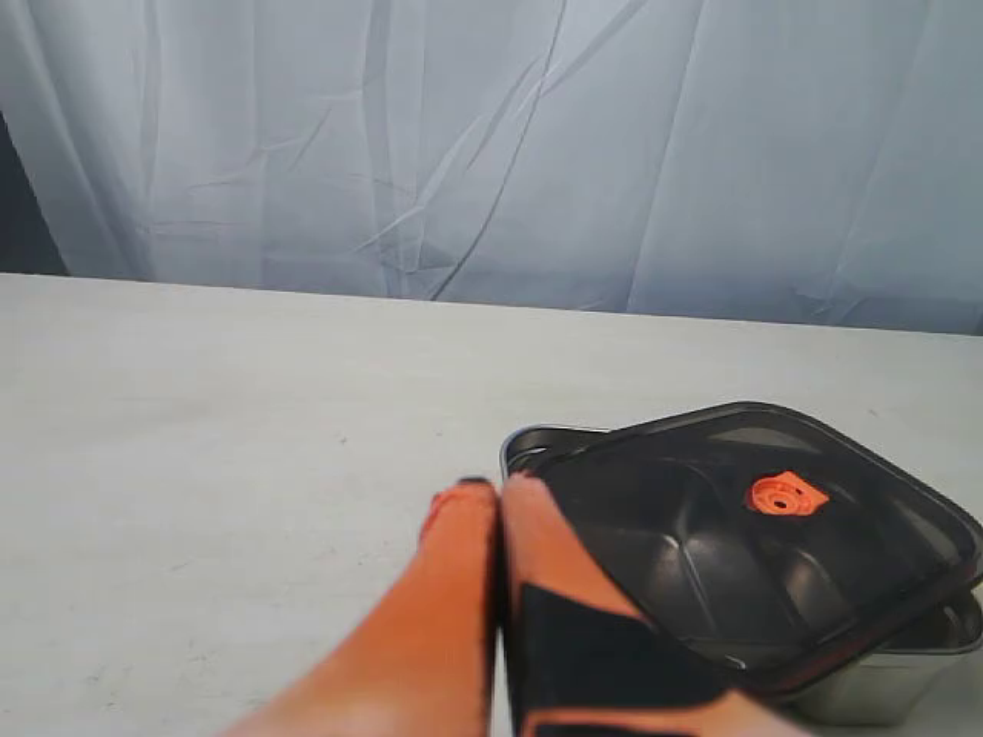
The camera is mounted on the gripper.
Query: Is the lid near (x=768, y=530) left or right of the gripper, and by how much? Report lengths in centimetres. Use signs: + is right.
Result: +14.7
Query: In the direction the fingers point, how far is the lid near (x=768, y=530) ahead of the jaws? Report lengths in centimetres.
Result: 24.4
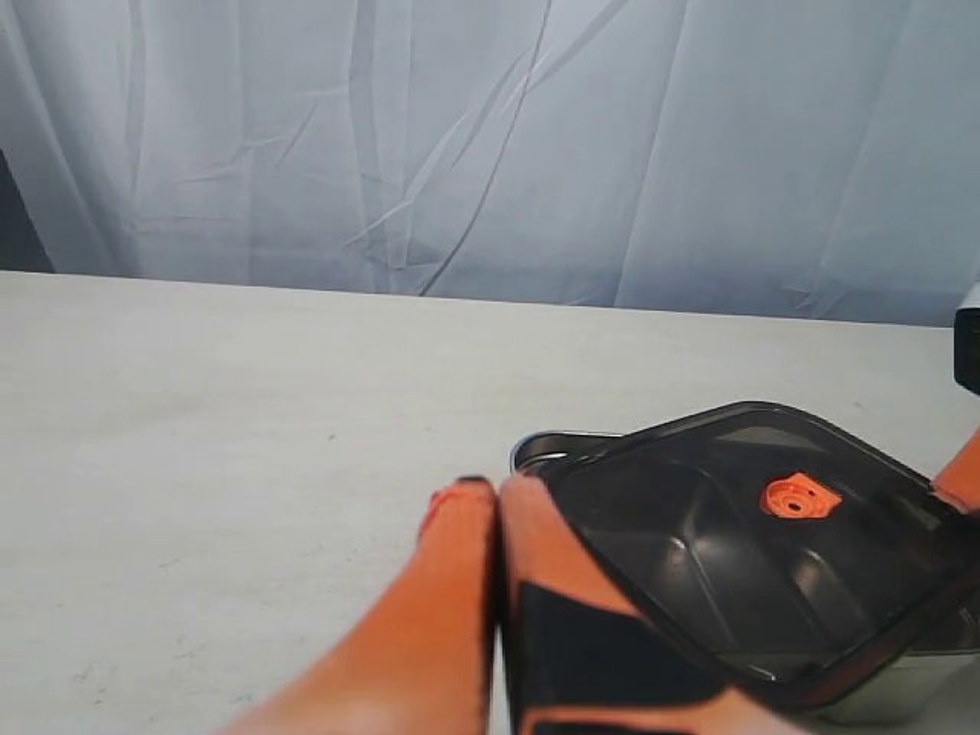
Query: Is the lid near (x=751, y=567) left or right of the gripper, and by how much? Report lengths in centimetres. Count right as positive.
Result: +13.5
Query: In the direction the fingers point, how far is the lid near (x=751, y=567) ahead of the jaws? Report lengths in centimetres.
Result: 22.8
